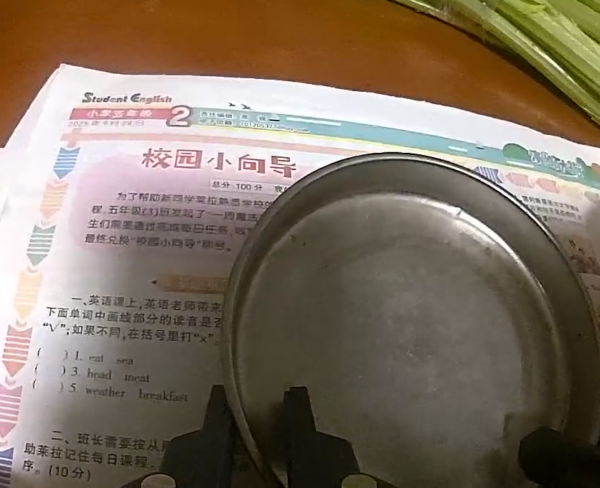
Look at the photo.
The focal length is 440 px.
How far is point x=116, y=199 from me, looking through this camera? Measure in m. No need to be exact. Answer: 0.15
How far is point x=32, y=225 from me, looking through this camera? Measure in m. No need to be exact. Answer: 0.14
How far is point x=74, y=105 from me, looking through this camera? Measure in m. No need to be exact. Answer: 0.18
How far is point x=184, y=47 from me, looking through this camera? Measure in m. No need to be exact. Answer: 0.21
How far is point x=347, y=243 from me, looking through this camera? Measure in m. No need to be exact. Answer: 0.16
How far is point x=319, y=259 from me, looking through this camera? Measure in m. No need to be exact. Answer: 0.15
